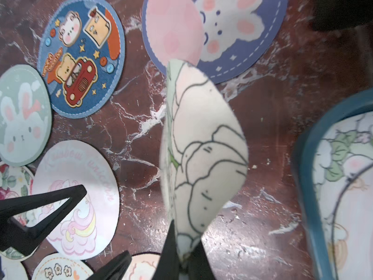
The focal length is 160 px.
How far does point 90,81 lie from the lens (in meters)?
0.239

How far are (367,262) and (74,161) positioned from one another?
14.23 inches

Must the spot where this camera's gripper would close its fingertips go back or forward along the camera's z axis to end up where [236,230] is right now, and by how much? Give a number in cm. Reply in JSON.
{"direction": "forward", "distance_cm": 9.2}

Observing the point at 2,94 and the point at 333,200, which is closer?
the point at 333,200

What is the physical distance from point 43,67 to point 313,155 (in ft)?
1.287

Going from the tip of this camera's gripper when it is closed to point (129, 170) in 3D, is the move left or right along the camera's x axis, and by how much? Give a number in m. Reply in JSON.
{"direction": "left", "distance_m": 0.080}

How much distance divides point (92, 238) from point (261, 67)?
327mm

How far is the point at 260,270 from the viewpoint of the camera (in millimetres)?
182

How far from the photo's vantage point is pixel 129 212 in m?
0.226

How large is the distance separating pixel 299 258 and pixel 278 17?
24.2 centimetres

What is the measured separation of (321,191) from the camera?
15.6 cm

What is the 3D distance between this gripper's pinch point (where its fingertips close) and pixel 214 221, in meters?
0.113

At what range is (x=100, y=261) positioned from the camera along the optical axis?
242 mm

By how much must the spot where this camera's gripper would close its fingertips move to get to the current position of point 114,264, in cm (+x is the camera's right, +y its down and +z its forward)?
(-5.1, 3.6, 1.9)

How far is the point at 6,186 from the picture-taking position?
0.973 ft

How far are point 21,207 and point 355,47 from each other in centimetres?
35.0

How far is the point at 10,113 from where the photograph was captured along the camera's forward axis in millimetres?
291

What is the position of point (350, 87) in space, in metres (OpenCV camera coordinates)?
(0.162, -0.048, 0.159)

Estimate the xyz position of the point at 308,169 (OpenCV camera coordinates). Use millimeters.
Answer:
(81, 18, 107)

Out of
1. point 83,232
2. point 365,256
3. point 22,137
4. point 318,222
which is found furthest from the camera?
point 22,137

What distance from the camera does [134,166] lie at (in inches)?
8.81

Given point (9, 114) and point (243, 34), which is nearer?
point (243, 34)

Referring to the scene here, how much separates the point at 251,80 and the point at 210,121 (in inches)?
5.68

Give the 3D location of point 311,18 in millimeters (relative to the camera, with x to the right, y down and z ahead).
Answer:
(130, -119, 167)

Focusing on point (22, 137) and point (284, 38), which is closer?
point (284, 38)

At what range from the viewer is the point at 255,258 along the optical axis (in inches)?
7.21

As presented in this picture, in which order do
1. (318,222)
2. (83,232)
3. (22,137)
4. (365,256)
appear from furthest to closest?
(22,137)
(83,232)
(365,256)
(318,222)
